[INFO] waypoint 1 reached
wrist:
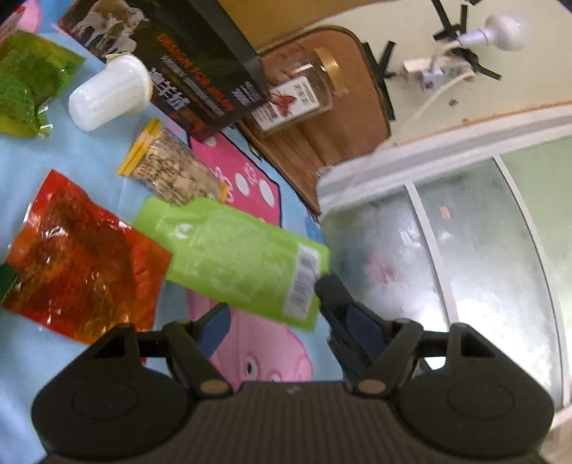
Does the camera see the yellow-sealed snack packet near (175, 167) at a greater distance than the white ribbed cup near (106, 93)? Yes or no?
Yes.
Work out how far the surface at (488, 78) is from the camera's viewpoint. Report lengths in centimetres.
39.4 centimeters.
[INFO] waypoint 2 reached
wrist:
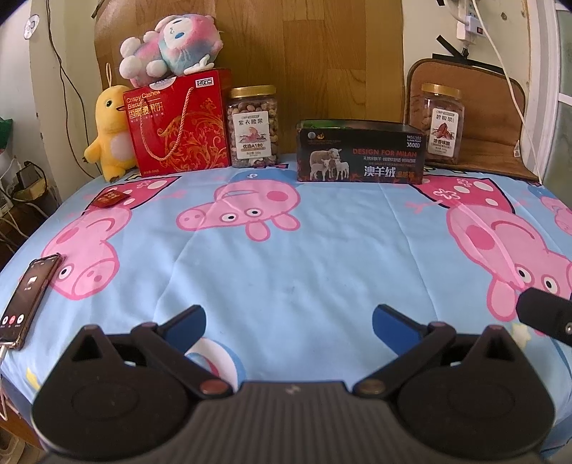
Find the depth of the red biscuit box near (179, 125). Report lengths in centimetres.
41.5 centimeters.
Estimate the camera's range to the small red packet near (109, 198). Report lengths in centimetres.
37.9 centimeters.
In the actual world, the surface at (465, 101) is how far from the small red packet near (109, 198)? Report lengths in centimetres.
74.6 centimeters.
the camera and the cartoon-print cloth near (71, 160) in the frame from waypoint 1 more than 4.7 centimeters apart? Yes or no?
Yes.
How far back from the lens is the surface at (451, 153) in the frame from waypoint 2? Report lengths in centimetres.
43.2 centimeters.
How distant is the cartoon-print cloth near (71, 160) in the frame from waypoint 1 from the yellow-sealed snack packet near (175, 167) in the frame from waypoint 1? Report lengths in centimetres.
7.5 centimeters.
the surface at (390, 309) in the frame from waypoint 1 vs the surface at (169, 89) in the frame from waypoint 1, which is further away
The surface at (390, 309) in the frame from waypoint 1.
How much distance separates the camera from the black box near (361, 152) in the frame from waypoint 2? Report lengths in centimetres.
34.7 centimeters.
